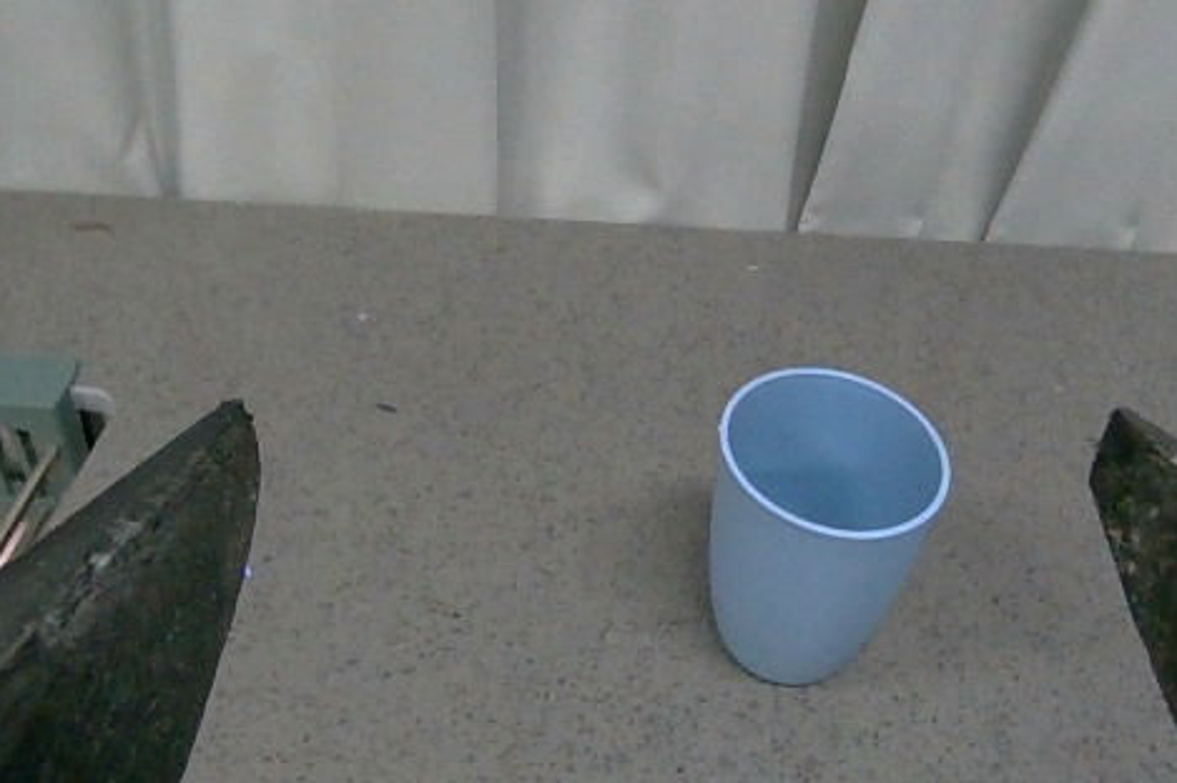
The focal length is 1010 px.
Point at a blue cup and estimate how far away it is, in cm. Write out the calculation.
Location: (831, 493)
Edge pixels: (812, 681), (844, 372)
Apparent size = √((844 − 812)² + (681 − 372)²) = 311 px
Real size ≈ 11.7 cm
Depth = focal length × real size ÷ apparent size = 1010 × 11.7 ÷ 311 = 38.0 cm
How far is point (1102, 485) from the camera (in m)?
0.098
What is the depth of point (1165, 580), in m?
0.087
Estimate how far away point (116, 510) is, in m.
0.080
